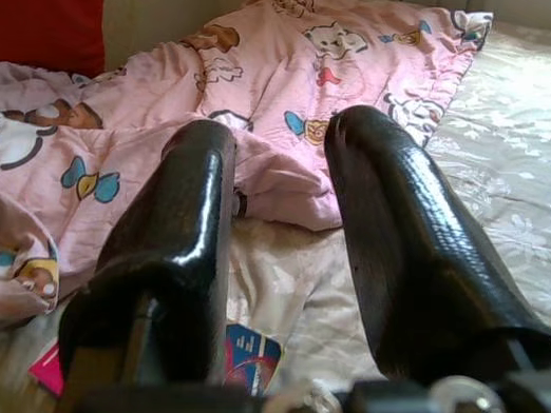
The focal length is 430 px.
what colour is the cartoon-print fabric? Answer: It's mainly pink.
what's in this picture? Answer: Two dark gripper fingers reach over a bed with a rumpled cartoon-print cloth on a pale floral sheet, with a small blue and red item partly visible between the fingers.
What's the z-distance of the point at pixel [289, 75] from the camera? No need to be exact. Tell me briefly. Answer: Approximately 0.88 m.
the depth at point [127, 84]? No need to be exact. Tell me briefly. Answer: It's 0.84 m away.
